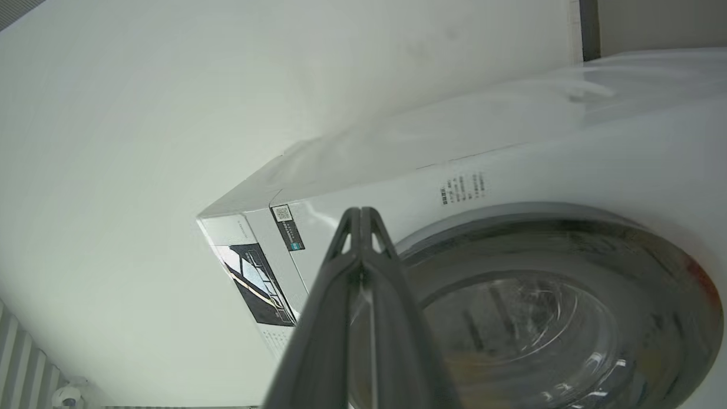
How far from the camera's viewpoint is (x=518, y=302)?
443 mm

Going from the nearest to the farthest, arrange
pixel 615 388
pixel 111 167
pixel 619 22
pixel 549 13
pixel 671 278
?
pixel 671 278, pixel 615 388, pixel 619 22, pixel 549 13, pixel 111 167

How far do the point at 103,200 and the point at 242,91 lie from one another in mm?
808

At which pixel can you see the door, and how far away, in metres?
[660,274], 0.308 metres

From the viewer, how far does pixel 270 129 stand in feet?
2.849

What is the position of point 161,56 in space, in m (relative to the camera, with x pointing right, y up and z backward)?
(-0.641, 0.469, -0.879)

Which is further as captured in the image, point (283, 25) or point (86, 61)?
point (86, 61)

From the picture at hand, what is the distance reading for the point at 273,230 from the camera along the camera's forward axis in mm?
380

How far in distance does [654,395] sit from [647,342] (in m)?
0.108

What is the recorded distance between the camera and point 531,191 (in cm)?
32.0

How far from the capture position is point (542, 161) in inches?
12.07

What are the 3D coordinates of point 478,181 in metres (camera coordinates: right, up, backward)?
(0.126, 0.025, -0.321)

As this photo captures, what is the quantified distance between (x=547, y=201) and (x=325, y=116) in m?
0.725

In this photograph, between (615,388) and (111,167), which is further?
(111,167)

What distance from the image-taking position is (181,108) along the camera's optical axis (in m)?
0.859

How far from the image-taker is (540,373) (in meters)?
0.499

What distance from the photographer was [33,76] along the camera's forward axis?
0.975 m

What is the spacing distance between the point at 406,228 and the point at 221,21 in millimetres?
835
